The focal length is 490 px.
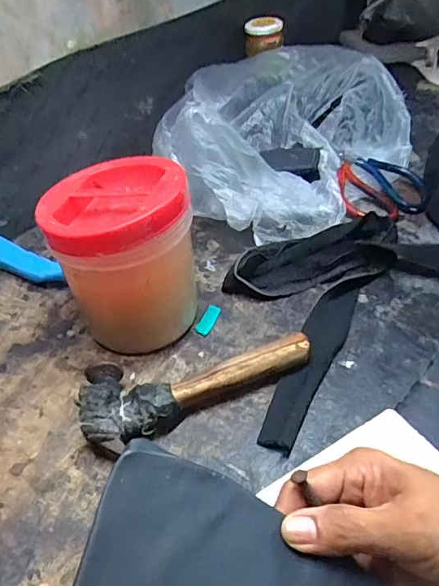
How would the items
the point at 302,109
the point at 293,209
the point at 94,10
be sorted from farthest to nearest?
1. the point at 302,109
2. the point at 94,10
3. the point at 293,209

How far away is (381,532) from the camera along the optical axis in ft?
0.735

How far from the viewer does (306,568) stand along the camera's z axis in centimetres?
23.1

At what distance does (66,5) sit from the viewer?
57.1 centimetres

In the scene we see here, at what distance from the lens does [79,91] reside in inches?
24.46

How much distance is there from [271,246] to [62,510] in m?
0.313

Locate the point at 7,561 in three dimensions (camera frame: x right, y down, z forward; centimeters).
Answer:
(-14.2, 17.9, 32.3)

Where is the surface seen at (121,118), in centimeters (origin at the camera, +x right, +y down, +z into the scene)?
(-13.9, -24.8, 69.3)

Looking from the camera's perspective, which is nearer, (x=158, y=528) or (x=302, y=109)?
(x=158, y=528)

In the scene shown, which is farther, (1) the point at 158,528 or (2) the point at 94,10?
(2) the point at 94,10

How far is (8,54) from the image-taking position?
1.800 feet

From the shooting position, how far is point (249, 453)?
367 millimetres

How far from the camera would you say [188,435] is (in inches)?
15.02

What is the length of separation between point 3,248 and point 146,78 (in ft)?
1.025

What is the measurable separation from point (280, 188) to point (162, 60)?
0.976 feet

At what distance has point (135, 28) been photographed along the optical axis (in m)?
0.657

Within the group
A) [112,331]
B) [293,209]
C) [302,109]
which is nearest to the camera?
[112,331]

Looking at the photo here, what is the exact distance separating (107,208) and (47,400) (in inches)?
6.78

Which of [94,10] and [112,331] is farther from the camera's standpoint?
[94,10]

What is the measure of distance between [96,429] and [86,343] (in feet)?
0.401

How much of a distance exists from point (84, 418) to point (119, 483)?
154mm

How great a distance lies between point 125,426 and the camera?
36.2 centimetres

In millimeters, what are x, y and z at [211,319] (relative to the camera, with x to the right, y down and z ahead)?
(-7, 25, 471)
